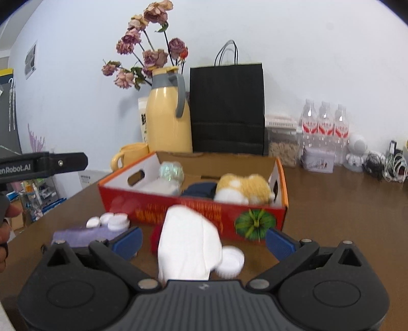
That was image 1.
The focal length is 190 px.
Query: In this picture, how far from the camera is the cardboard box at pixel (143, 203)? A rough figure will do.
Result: The camera is 30 cm from the cardboard box at pixel (143, 203).
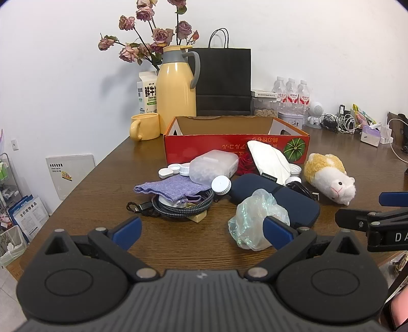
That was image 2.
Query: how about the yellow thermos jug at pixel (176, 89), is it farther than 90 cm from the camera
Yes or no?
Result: no
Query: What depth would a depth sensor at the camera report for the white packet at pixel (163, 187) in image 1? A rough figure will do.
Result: That's 37 cm.
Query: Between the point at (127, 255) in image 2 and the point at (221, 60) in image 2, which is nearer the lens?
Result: The point at (127, 255) in image 2 sits closer.
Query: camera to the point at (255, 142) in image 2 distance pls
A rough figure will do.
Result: It's about 37 cm away.
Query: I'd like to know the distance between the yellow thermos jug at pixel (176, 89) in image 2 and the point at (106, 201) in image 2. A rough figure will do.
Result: roughly 43 cm
